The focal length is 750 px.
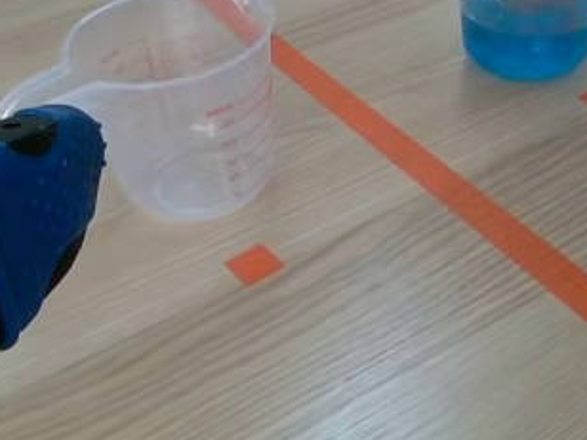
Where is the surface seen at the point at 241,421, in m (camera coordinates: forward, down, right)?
(0.276, 0.072, -0.018)

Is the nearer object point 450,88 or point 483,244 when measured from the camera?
point 483,244

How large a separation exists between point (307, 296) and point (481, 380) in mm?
79

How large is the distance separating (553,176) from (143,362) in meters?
0.208

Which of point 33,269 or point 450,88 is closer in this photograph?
point 33,269

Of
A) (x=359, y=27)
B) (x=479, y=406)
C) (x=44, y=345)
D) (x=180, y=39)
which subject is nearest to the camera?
(x=479, y=406)

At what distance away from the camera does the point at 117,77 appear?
14.37 inches

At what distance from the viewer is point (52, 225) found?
10.3cm

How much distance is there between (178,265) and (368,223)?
0.088m

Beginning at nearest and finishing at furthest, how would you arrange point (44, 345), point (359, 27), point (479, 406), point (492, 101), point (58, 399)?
point (479, 406), point (58, 399), point (44, 345), point (492, 101), point (359, 27)

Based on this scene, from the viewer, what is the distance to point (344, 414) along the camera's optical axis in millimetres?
273

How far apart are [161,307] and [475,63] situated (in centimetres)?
24.3

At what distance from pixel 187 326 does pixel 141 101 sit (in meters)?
0.093

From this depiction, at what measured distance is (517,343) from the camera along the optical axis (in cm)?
28.8

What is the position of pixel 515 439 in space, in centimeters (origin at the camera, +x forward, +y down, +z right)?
(25.9, 7.4, 7.6)

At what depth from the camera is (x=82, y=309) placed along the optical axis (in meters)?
0.326

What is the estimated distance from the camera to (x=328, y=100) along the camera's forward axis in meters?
0.429

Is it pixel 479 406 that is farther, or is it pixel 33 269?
pixel 479 406

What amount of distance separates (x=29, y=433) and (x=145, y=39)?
0.186m

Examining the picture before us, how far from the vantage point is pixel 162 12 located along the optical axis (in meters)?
0.361

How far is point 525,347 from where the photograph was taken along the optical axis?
0.287 m

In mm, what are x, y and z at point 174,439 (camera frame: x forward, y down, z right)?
(274, 77, -42)

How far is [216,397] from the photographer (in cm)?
28.5
